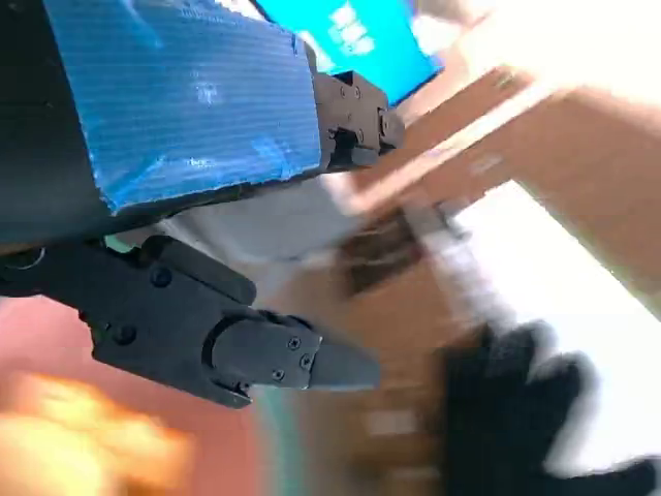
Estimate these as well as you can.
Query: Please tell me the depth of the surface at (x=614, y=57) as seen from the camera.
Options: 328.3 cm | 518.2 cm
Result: 328.3 cm
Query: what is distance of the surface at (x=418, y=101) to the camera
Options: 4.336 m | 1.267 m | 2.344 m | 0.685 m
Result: 4.336 m
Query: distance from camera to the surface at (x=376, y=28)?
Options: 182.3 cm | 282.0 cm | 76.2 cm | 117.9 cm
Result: 117.9 cm
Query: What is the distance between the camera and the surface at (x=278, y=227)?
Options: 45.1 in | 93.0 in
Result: 45.1 in
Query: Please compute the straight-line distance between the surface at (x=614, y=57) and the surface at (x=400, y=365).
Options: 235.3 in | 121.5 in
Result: 121.5 in
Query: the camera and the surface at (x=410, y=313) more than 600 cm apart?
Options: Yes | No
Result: No
